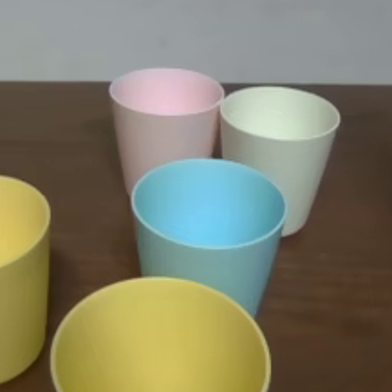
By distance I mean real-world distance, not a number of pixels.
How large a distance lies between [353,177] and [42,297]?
0.911 ft

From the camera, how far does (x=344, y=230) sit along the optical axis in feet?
1.348

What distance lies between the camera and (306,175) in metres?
0.365

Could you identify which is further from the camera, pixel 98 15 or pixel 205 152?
pixel 98 15

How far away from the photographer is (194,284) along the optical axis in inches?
9.16

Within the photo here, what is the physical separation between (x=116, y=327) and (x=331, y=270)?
182mm

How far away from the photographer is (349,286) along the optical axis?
0.364 metres

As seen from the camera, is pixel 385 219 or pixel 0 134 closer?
pixel 385 219

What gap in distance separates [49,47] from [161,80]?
214mm

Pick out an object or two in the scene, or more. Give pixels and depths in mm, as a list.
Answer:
- yellow cup (159,382): 260 mm

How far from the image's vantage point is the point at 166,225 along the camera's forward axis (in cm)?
31.8

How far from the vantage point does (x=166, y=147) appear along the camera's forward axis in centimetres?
36.6

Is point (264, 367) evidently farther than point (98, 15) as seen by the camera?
No

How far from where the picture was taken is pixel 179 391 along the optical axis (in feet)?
0.854

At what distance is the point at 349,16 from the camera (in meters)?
0.569

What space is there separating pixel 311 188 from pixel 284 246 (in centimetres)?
4.3

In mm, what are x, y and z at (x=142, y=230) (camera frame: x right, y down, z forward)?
(-25, 16, 273)

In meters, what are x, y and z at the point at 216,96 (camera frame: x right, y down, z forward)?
(0.013, -0.067, 0.392)
